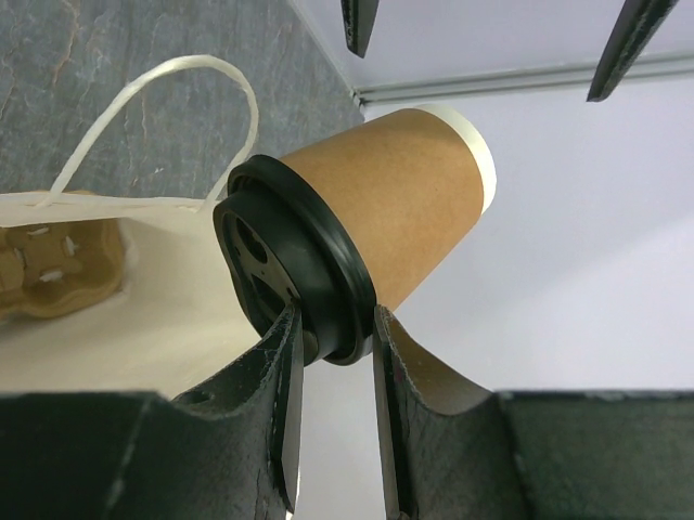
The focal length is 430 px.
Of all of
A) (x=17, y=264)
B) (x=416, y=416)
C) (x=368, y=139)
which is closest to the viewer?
(x=416, y=416)

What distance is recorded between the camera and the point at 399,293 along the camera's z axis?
0.523ft

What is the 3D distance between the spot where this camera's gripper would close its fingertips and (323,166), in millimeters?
54

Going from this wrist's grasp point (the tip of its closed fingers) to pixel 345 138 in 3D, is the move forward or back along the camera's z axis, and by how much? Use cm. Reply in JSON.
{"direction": "forward", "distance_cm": 1.9}

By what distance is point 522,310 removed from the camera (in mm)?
655

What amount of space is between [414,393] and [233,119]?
1.984 feet

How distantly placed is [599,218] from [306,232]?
661 millimetres

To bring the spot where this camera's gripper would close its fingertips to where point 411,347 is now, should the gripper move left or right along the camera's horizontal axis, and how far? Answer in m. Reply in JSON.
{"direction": "right", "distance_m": 0.019}

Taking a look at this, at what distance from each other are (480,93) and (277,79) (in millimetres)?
406

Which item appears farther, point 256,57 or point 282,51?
point 282,51

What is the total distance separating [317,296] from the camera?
0.451ft

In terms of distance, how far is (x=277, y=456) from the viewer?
0.078m

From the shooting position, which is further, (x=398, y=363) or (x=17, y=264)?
(x=17, y=264)

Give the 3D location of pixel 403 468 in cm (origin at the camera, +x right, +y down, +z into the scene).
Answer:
(1.0, 3.6, 7.3)

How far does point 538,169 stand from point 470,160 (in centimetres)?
63.0

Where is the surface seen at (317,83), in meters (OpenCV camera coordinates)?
(-0.050, -0.321, 0.766)

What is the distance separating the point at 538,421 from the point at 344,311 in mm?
112

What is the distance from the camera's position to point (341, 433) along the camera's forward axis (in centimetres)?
70.5

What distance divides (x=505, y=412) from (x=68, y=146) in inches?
19.94

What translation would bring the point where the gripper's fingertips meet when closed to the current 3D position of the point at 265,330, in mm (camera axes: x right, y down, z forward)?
(-33, 10, 35)

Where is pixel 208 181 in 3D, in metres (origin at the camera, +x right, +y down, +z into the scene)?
(-0.187, -0.110, 0.583)

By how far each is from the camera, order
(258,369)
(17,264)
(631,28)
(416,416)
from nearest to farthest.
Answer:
(416,416) < (258,369) < (631,28) < (17,264)

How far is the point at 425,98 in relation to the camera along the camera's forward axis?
880mm

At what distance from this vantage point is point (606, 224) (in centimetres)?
64.6

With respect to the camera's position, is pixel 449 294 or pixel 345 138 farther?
pixel 449 294

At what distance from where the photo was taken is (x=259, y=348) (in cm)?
10.6

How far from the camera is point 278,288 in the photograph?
0.151m
